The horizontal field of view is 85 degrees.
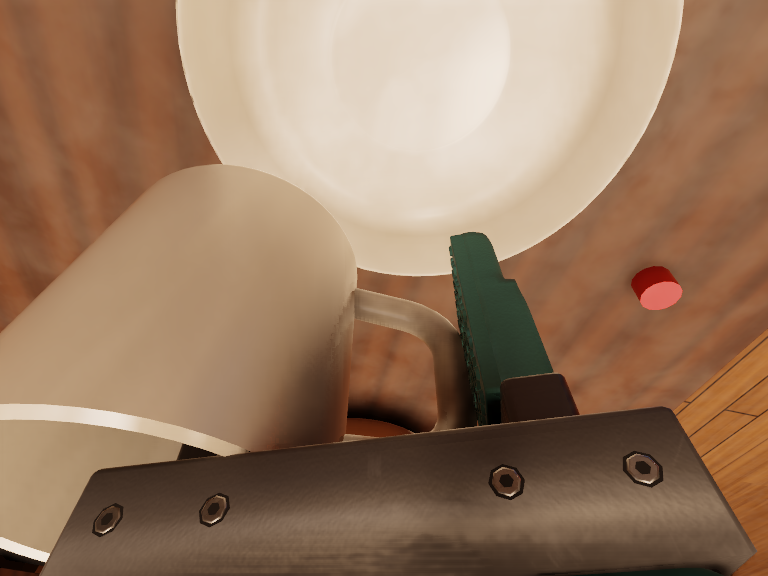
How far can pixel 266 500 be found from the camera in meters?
0.06

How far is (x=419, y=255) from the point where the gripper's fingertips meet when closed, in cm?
16.5

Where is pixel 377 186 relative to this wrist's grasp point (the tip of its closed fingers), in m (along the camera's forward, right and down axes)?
(0.166, -0.005, -0.074)

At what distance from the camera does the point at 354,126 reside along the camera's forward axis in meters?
0.28

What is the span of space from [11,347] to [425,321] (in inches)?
4.01

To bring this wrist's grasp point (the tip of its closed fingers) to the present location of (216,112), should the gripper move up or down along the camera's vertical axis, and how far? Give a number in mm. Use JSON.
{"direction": "up", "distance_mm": 102}

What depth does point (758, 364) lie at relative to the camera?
1.44 metres

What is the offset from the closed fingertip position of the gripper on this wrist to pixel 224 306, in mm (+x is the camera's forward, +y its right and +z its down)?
(-44, -34, 1)

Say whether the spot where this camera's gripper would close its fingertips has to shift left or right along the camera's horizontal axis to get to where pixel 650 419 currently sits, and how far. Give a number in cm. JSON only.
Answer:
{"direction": "right", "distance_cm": 3.8}

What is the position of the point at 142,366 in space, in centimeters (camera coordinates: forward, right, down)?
(7.1, -4.1, 1.3)

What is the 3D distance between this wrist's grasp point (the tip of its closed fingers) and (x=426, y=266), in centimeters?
16.0

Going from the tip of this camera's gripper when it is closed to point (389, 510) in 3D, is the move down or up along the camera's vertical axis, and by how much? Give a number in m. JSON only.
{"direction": "down", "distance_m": 0.028}

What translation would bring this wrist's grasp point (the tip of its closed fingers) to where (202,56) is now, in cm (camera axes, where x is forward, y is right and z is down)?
(8.8, -9.5, -12.4)

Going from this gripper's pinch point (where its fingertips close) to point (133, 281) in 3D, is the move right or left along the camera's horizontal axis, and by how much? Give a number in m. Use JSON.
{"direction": "left", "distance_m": 0.052}

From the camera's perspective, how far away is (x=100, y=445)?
5.03 inches

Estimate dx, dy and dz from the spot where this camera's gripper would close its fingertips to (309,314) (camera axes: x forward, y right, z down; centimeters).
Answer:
(-2.7, -1.9, 0.4)

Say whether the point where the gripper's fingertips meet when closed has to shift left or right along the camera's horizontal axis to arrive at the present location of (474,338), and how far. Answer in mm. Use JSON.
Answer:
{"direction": "right", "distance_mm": 19}

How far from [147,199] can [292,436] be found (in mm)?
83

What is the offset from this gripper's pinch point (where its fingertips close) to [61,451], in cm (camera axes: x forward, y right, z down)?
(-1.3, -9.1, 4.3)

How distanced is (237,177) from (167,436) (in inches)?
3.27
